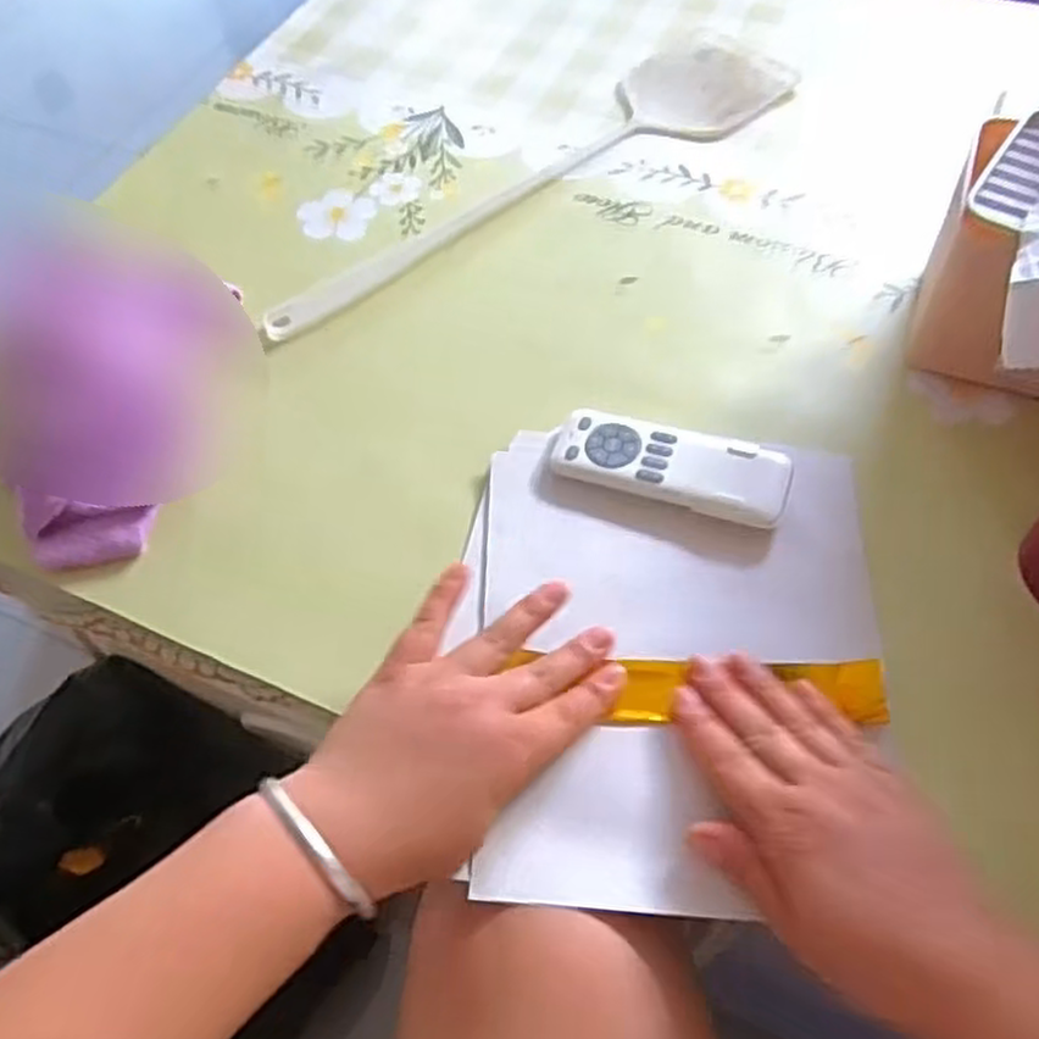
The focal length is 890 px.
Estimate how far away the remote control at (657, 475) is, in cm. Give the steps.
Opposite edges: (554, 436), (789, 494)
Real span parallel to the image plane: about 13.2 cm
Apparent span = sqrt((789 - 554)^2 + (494 - 436)^2) = 242 px
Depth = focal length * real span / apparent span = 890 * 13.2 / 242 = 48.5 cm
